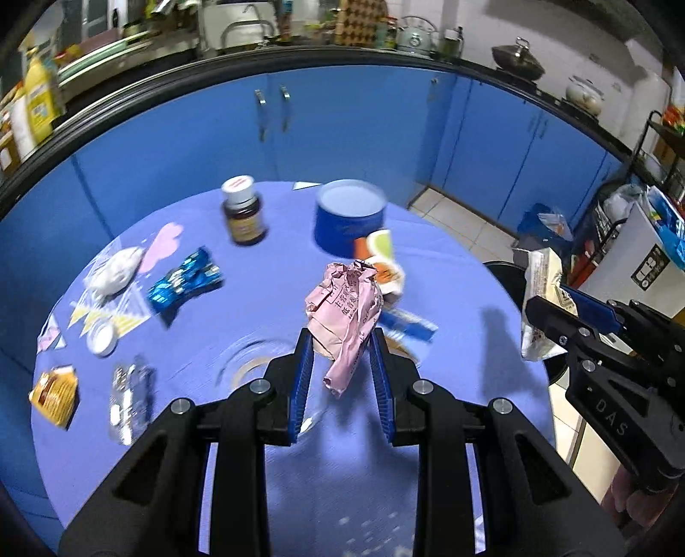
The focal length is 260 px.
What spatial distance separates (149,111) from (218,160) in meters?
0.174

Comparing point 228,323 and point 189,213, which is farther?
point 189,213

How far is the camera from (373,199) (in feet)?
0.842

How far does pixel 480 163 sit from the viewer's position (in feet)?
3.770

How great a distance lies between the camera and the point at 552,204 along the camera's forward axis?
0.968 meters

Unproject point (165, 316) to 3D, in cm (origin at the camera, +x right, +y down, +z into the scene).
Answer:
(-17.0, 3.9, 21.2)

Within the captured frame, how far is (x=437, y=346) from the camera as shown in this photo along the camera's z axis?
8.37 inches

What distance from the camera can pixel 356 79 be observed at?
0.540m

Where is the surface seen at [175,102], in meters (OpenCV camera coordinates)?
(-0.258, -0.269, 0.283)

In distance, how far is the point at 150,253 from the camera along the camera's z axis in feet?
0.859

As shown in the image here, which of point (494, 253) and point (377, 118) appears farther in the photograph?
point (494, 253)

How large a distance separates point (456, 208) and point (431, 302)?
134.4 cm

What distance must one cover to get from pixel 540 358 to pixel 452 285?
5.25 inches

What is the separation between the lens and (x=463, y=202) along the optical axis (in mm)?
1371

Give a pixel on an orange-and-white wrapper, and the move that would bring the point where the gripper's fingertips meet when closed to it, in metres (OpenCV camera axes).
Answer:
(385, 266), offset (0.037, -0.043, 0.087)

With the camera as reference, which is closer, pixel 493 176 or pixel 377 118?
pixel 377 118

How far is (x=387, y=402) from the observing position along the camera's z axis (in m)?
0.074

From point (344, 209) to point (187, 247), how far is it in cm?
18.8
